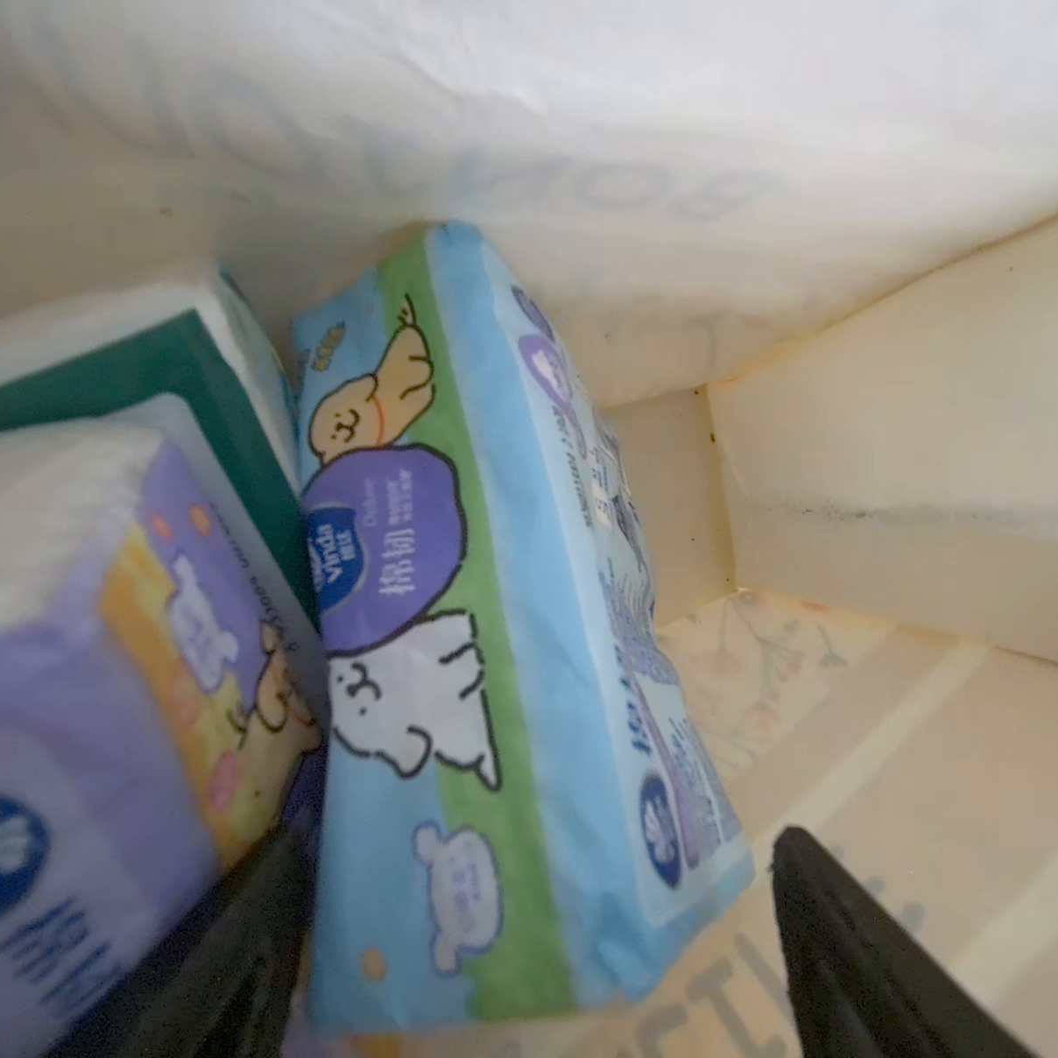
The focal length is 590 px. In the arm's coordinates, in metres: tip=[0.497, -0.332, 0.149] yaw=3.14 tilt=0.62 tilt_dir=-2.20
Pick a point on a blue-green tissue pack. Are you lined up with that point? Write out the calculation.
Blue-green tissue pack: at (497, 642)
Spot straight below the gripper: (544, 861)
Gap right in the image ≈ -0.007 m
Gap up in the image ≈ 0.033 m
Image right, in the arm's axes = (cos(yaw), sin(yaw)) = (cos(3.14), sin(3.14)) = (-1.000, 0.002)
Image up, in the arm's axes = (-sin(yaw), cos(yaw)) = (-0.002, -1.000)
Move = gap right × image right + gap up × image up = -0.007 × (-1.000, 0.002) + 0.033 × (-0.002, -1.000) = (0.007, -0.033) m
Goal = tip + move = (0.497, -0.332) + (0.007, -0.033) = (0.504, -0.365) m
Length of the move = √(0.007² + (-0.033)²) = 0.034 m
Lined up (within 0.02 m)? 0.034 ≥ 0.02, so no
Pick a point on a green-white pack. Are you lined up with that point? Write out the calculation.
Green-white pack: at (114, 384)
Spot straight below the gripper: (544, 861)
Gap right in the image ≈ -0.064 m
Gap up in the image ≈ 0.072 m
Image right, in the arm's axes = (cos(yaw), sin(yaw)) = (cos(3.14), sin(3.14)) = (-1.000, 0.002)
Image up, in the arm's axes = (-sin(yaw), cos(yaw)) = (-0.002, -1.000)
Move = gap right × image right + gap up × image up = -0.064 × (-1.000, 0.002) + 0.072 × (-0.002, -1.000) = (0.064, -0.072) m
Goal = tip + move = (0.497, -0.332) + (0.064, -0.072) = (0.561, -0.404) m
Length of the move = √(0.064² + (-0.072)²) = 0.096 m
Lined up (within 0.02 m)? 0.096 ≥ 0.02, so no
